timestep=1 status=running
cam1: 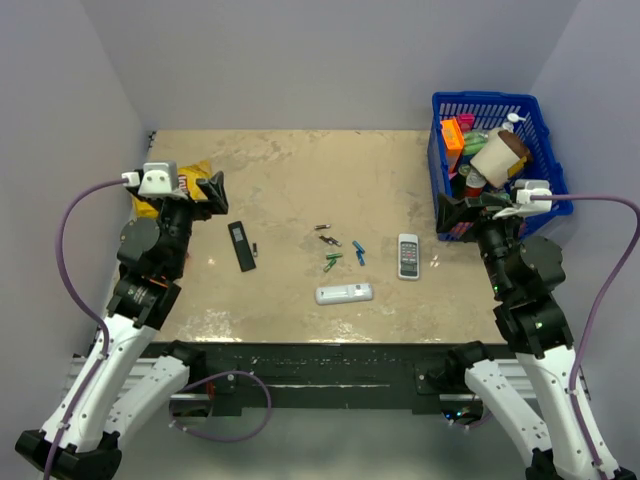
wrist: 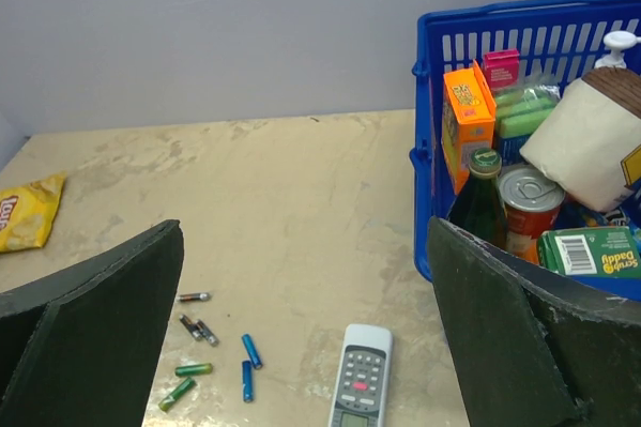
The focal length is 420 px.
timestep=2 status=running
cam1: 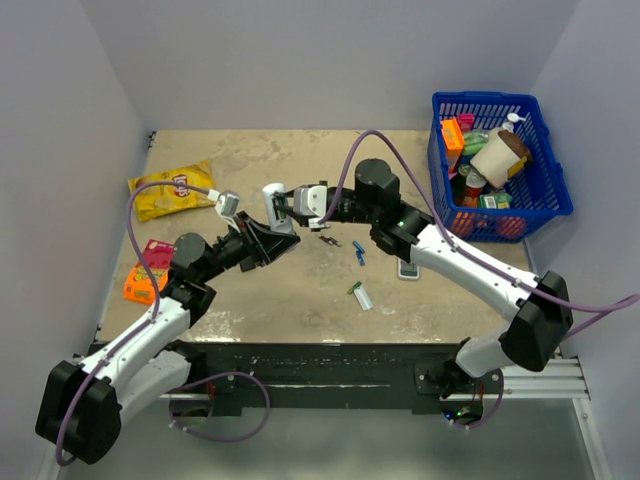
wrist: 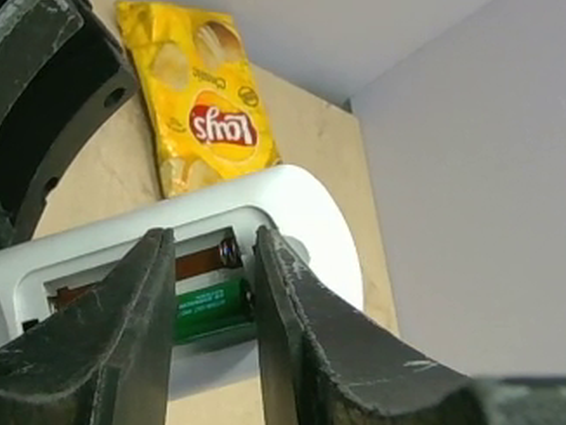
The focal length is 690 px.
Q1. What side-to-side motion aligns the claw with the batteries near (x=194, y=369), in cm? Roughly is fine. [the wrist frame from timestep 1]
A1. 13 centimetres left.

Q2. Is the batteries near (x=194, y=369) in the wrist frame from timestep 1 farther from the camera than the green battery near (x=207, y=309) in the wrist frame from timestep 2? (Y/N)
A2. Y.

